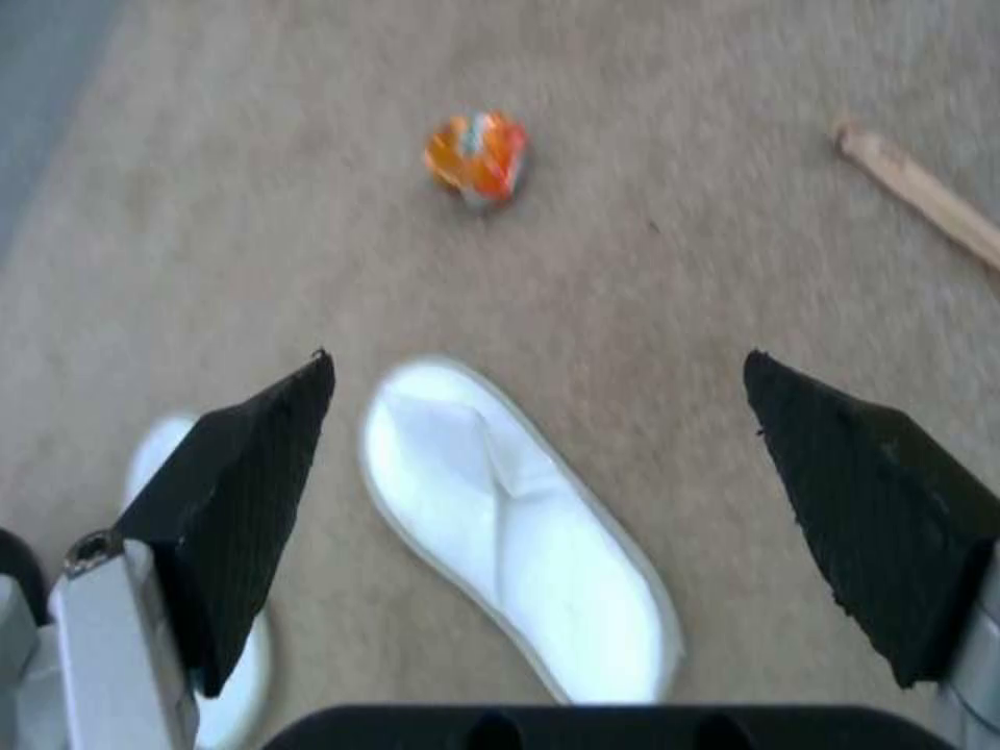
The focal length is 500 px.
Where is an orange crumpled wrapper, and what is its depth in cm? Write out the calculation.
Location: (478, 157)
Edges: (442, 125), (516, 182)
Size in the image = sqrt((516 - 442)^2 + (182 - 125)^2) = 93 px
Actual size: about 8.9 cm
Distance = focal length * actual size / size in the image = 500 * 8.9 / 93 = 47.8 cm
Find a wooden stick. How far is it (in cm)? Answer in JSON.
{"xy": [918, 194], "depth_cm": 31.8}
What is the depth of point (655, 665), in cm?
27.0
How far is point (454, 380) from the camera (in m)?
0.38
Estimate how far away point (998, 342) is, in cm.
28.3
